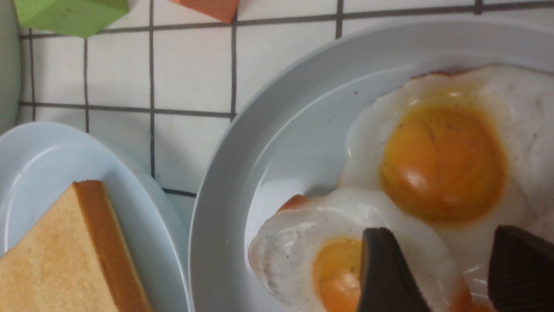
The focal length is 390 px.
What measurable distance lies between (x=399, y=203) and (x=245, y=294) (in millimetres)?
87

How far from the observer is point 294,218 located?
0.508 feet

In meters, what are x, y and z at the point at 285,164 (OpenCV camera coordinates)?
(0.000, 0.001, 0.167)

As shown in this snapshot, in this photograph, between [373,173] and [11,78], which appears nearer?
[373,173]

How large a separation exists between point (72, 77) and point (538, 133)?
230mm

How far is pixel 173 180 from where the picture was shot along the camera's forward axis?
202mm

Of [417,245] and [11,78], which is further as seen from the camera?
[11,78]

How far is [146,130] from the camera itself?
207mm

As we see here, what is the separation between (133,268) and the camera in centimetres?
20.1

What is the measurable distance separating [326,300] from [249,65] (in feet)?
0.34

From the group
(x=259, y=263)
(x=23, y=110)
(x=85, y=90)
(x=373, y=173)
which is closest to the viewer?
(x=373, y=173)

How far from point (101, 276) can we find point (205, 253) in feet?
0.19

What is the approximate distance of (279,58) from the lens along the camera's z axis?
0.554 ft

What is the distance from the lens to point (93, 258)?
0.643 feet

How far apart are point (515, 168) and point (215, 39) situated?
0.13 meters

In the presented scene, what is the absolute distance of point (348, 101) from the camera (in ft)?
0.49

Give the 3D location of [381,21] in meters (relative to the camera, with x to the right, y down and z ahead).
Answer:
(0.036, -0.053, 0.149)

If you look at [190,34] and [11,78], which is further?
[11,78]

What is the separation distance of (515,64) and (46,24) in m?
0.20

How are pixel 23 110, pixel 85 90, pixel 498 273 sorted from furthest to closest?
1. pixel 23 110
2. pixel 85 90
3. pixel 498 273

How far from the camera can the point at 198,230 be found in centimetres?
17.4

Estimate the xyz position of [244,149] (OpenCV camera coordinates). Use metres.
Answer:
(-0.017, -0.006, 0.169)

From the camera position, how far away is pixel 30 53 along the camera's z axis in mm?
241
